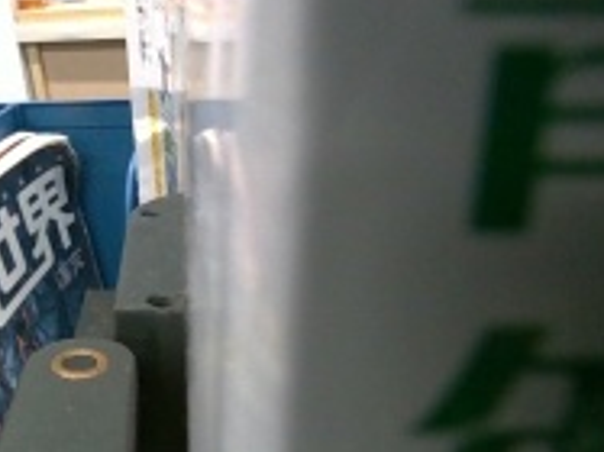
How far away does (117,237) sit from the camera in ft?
1.142

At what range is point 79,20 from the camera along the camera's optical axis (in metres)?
1.391

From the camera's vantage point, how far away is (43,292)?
302mm

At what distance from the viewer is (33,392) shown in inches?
2.99

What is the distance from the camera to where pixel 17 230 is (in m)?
0.285

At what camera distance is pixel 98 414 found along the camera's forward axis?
0.074 meters

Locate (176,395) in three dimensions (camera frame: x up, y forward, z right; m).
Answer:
(-0.023, 0.094, -0.017)

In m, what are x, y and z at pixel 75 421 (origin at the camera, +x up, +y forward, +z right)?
(-0.021, 0.072, -0.024)

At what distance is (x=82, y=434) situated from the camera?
0.071 m

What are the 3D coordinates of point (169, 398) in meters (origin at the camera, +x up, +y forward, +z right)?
(-0.023, 0.093, -0.018)

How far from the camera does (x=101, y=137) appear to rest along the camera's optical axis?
1.072 ft

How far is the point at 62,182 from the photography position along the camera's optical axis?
324 mm
